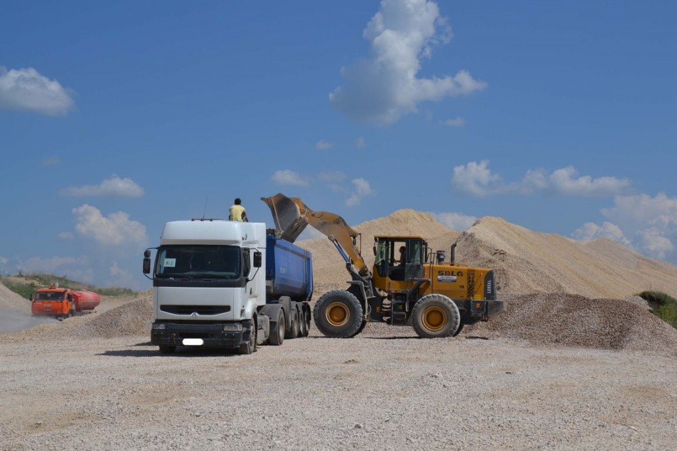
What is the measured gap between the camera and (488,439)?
8.76 meters

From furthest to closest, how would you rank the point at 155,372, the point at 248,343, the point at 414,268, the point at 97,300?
the point at 97,300 > the point at 414,268 > the point at 248,343 > the point at 155,372

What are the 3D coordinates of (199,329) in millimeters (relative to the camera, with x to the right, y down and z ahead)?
(-3097, 2321, 17172)

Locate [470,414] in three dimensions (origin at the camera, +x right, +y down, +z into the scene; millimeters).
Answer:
(1766, 2531, 10281)

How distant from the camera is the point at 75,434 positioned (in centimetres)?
898

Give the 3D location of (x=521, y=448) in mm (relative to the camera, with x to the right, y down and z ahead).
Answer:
(1997, 2432, 8359)

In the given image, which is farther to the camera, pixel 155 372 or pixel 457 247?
pixel 457 247

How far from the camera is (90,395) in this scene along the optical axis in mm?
11719

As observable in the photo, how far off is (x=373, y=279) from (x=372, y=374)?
10.1 metres

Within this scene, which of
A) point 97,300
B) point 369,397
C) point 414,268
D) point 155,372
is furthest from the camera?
point 97,300

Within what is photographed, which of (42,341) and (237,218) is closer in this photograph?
(237,218)

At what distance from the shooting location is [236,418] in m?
9.77

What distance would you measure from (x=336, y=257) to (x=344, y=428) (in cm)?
4968

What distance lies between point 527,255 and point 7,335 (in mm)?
33515

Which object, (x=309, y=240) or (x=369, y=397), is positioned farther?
(x=309, y=240)

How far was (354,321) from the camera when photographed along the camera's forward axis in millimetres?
23422

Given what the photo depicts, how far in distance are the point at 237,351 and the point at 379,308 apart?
7.09 metres

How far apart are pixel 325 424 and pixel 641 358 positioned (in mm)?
12771

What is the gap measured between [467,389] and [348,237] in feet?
41.8

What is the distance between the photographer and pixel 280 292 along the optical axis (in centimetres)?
2159

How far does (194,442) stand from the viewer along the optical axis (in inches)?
334

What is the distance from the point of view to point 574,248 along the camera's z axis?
6519 cm

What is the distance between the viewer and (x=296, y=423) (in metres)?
9.54
